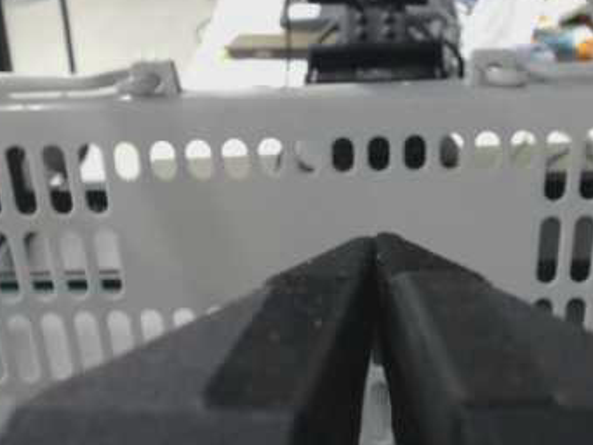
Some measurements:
**Question:** What's the camera depth reading for pixel (x=480, y=358)?
1. 0.214 metres
2. 0.097 metres
**Answer:** 2

**Question:** How far back from the lens is pixel (x=560, y=414)?
1. 0.083 metres
2. 0.143 metres
**Answer:** 1

**Question:** Distance of pixel (x=282, y=312) from the lens?
1. 0.114 metres
2. 0.169 metres
3. 0.249 metres
4. 0.368 metres
**Answer:** 1

**Question:** how far away is pixel (x=480, y=358) from pixel (x=146, y=423)
1. 0.030 metres
2. 0.051 metres
**Answer:** 1

**Question:** What depth does the camera see pixel (x=146, y=423) at?
1. 0.044 metres
2. 0.163 metres
3. 0.084 metres
4. 0.315 metres
**Answer:** 3

**Question:** how far pixel (x=206, y=402) from pixel (x=282, y=312)
1. 0.027 metres
2. 0.050 metres
**Answer:** 1

**Question:** What's the camera's distance to pixel (x=152, y=391)?
1. 0.414 metres
2. 0.090 metres
3. 0.193 metres
4. 0.042 metres
**Answer:** 2

**Question:** What is the distance between the camera and pixel (x=498, y=346)?
1. 0.146 metres
2. 0.100 metres
**Answer:** 2

